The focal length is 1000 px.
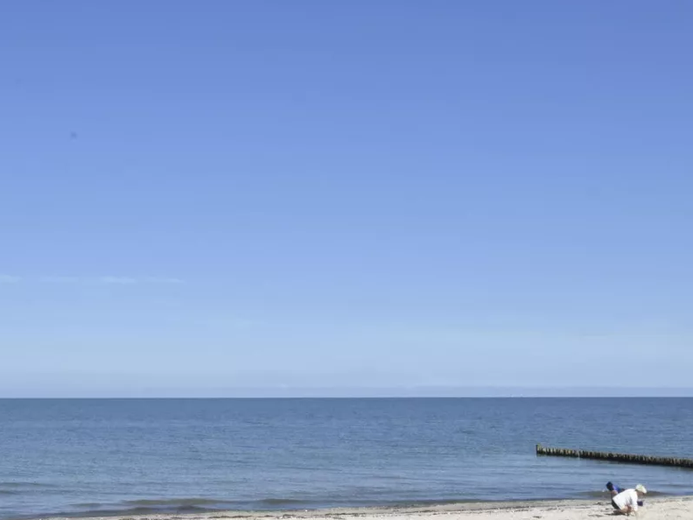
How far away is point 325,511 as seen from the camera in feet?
112

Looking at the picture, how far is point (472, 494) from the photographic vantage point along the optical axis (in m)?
41.5

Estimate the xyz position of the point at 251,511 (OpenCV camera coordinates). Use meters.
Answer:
(-3.28, 8.66, 34.41)

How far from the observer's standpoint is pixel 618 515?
96.3ft

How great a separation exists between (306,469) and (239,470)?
3674mm

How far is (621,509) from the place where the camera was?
2913cm

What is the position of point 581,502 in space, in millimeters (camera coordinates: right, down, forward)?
(8552, 8881, 37513)

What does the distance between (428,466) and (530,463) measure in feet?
25.3

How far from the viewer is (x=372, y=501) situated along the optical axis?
3864 centimetres

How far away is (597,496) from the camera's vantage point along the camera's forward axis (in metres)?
40.5

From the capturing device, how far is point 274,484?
4561cm

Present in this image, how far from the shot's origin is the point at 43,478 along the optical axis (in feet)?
158

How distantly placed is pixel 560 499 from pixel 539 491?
166 inches

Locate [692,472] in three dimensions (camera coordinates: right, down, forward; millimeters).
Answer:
(19135, 11823, 57313)

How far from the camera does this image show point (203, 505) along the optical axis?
121 feet

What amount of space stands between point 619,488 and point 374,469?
19943 mm
